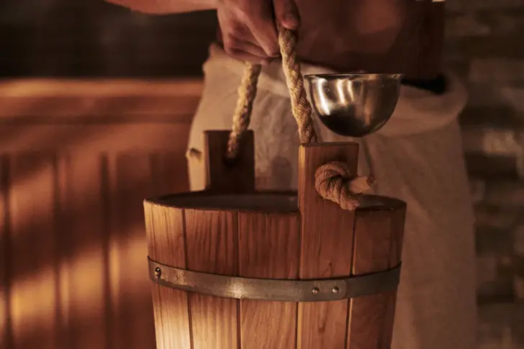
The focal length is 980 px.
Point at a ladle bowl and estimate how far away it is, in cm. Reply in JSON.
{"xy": [354, 101], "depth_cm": 105.2}
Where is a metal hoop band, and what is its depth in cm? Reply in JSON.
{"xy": [273, 284], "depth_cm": 100.9}
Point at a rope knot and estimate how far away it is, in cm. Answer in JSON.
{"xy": [340, 185], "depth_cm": 97.6}
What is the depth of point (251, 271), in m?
1.01
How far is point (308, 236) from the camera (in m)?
1.00
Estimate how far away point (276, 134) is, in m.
1.28
